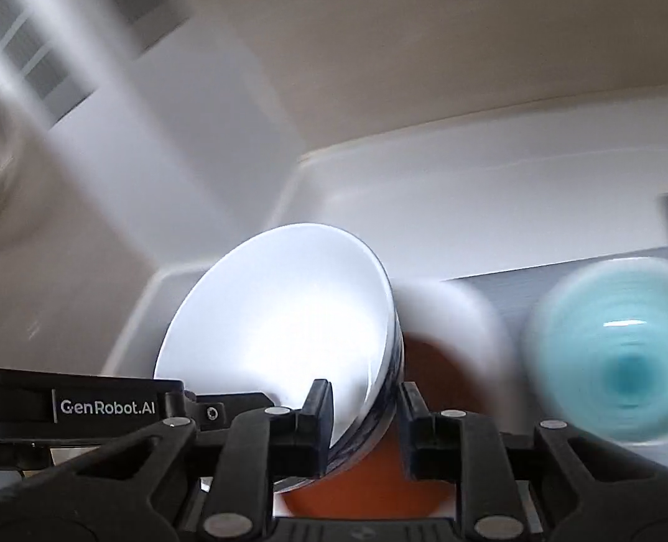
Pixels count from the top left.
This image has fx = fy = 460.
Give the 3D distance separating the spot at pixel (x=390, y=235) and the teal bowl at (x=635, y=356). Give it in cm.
~25.3 centimeters.
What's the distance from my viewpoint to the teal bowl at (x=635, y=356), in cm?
~24.6 centimeters.
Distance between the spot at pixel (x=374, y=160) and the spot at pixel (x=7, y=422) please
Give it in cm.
~43.4 centimeters.
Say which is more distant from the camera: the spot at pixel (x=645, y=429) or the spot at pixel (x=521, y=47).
The spot at pixel (x=521, y=47).
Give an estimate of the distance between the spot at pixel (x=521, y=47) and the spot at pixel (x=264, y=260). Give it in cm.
~31.1 centimeters.
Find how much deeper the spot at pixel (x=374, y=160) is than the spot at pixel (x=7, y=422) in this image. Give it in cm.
~38.5 centimeters.
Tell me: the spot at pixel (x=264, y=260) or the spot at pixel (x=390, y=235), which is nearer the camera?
The spot at pixel (x=264, y=260).
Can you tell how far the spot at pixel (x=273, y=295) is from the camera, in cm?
~19.5 centimeters.
